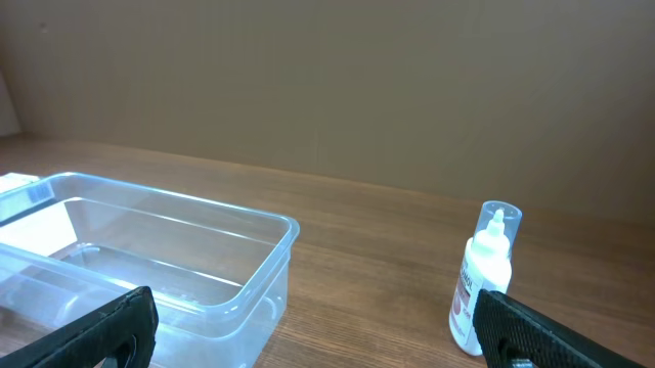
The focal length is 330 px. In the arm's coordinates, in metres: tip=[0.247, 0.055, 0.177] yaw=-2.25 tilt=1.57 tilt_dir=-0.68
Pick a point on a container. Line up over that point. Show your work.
Container: at (103, 235)
Going straight down, the gripper lands: below the image
Offset right in the image ≈ -0.267 m
Offset up in the image ≈ 0.270 m
Image right, in the arm's axes = (cos(yaw), sin(yaw)) = (cos(-2.25), sin(-2.25)) = (-0.628, -0.778)
Image up, in the arm's axes = (-sin(yaw), cos(yaw)) = (0.778, -0.628)
Move = offset right × image right + offset up × image up = -0.267 × (-0.628, -0.778) + 0.270 × (0.778, -0.628) = (0.378, 0.038) m
Target = tip + move = (0.247, 0.055) + (0.378, 0.038) = (0.625, 0.093) m
Length of the move = √(0.378² + 0.038²) = 0.380 m
Lined up before the move (within 0.02 m)? 0.380 ≥ 0.02, so no
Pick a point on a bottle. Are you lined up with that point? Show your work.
Bottle: at (485, 271)
Going straight down, the gripper lands: below the image
Offset right in the image ≈ 0.134 m
Offset up in the image ≈ 0.141 m
Image right, in the arm's axes = (cos(yaw), sin(yaw)) = (cos(-2.25), sin(-2.25)) = (-0.628, -0.778)
Image up, in the arm's axes = (-sin(yaw), cos(yaw)) = (0.778, -0.628)
Move = offset right × image right + offset up × image up = 0.134 × (-0.628, -0.778) + 0.141 × (0.778, -0.628) = (0.026, -0.193) m
Target = tip + move = (0.247, 0.055) + (0.026, -0.193) = (0.273, -0.138) m
Length of the move = √(0.026² + (-0.193)²) = 0.195 m
Lined up (within 0.02 m)? 0.195 ≥ 0.02, so no
